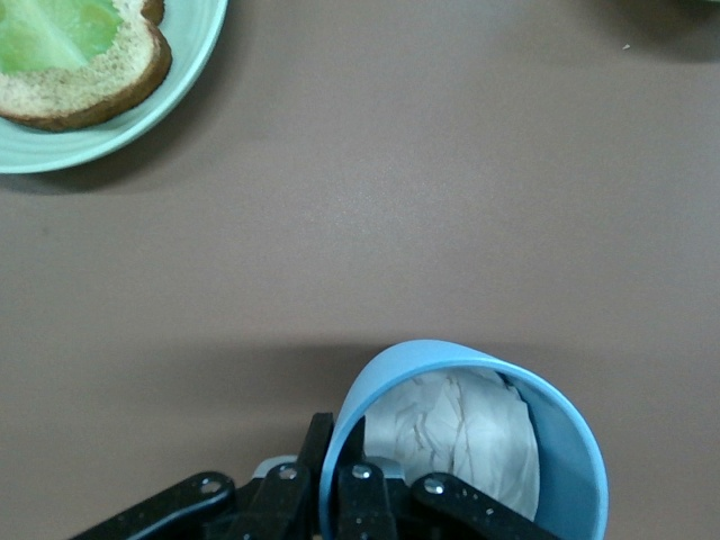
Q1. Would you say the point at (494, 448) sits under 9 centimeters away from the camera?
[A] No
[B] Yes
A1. A

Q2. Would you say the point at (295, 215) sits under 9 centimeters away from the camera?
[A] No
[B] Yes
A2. A

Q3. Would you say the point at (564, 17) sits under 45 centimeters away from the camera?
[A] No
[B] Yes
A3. B

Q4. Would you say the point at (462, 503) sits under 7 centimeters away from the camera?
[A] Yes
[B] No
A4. B

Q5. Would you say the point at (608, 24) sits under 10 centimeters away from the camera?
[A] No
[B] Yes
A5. A

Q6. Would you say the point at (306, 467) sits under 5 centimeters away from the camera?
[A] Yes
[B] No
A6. B

